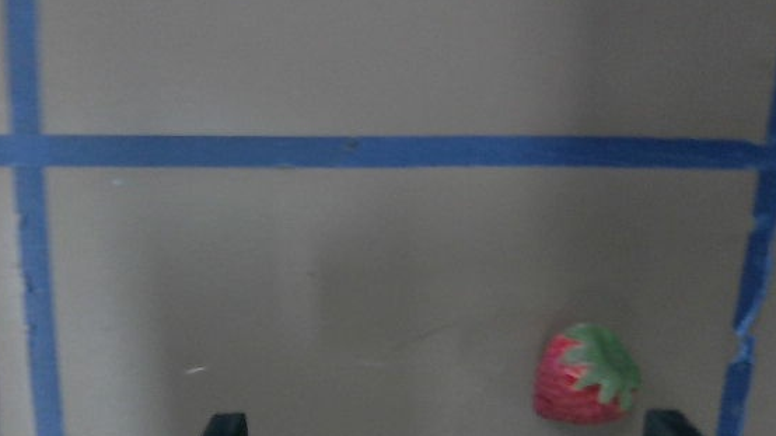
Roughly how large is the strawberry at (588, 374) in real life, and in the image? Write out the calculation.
Actual size: about 3.4 cm
Endpoints: (581, 424), (595, 325)
Size in pixels = sqrt((595 - 581)^2 + (424 - 325)^2) = 100 px
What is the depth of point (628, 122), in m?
0.207
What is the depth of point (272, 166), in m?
0.206
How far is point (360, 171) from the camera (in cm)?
20.8
